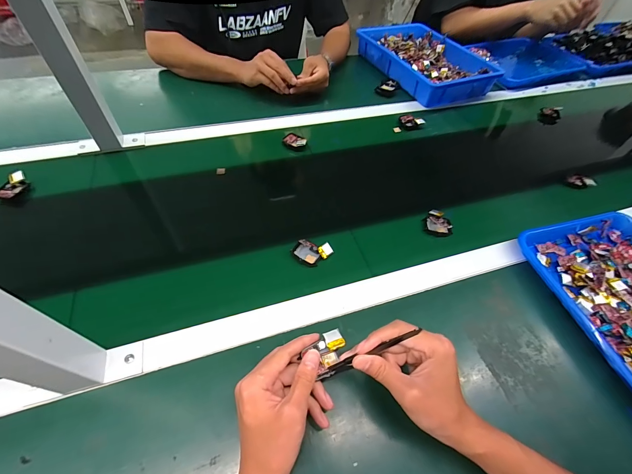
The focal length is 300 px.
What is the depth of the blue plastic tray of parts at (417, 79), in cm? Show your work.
Endpoints: (360, 29), (479, 97)
True size ≈ 38.9 cm
Size in the image = sqrt((479 - 360)^2 + (97 - 29)^2) = 137 px
Depth = focal length * true size / size in the image = 300 * 38.9 / 137 = 85.2 cm
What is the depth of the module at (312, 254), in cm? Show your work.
Endpoints: (292, 248), (332, 254)
True size ≈ 6.3 cm
Size in the image = sqrt((332 - 292)^2 + (254 - 248)^2) = 40 px
Depth = focal length * true size / size in the image = 300 * 6.3 / 40 = 47.2 cm
